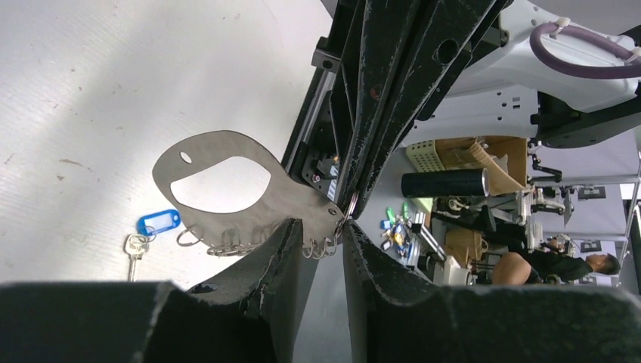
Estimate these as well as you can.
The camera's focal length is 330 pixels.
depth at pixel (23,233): 0.27 m
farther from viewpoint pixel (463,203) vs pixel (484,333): pixel (463,203)
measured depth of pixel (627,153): 2.75 m
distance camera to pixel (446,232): 3.86 m
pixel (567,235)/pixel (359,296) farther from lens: pixel (567,235)
